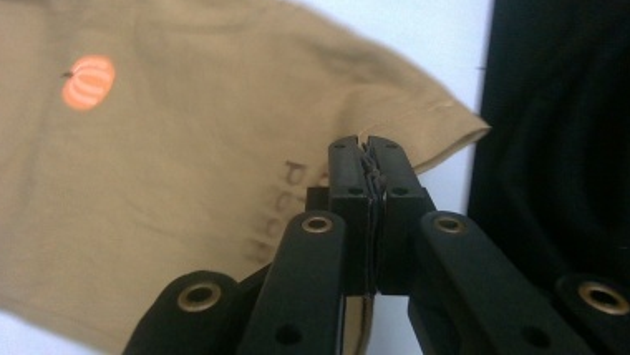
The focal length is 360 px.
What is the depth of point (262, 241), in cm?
14.1
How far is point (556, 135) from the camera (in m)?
0.196
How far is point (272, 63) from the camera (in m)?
0.180
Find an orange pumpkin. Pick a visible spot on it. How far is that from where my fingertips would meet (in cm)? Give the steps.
Where the fingertips would meet: pixel (361, 176), depth ≈ 11.2 cm
Orange pumpkin: pixel (87, 82), depth ≈ 18.1 cm
Forward = object depth - fingertip depth = 18.1 - 11.2 = 6.9 cm
Right of the fingertips ≈ -13.2 cm
Down from the fingertips ≈ -4.4 cm
Distance = sqrt(forward^2 + right^2 + down^2) = sqrt(6.9^2 + (-13.2)^2 + (-4.4)^2) = 15.5 cm
